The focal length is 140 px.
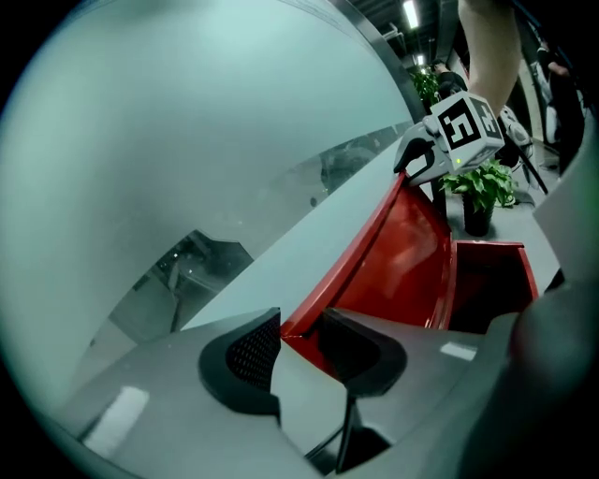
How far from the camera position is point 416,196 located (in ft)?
0.767

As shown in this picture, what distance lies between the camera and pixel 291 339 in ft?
0.268

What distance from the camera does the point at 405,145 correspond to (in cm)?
19.9
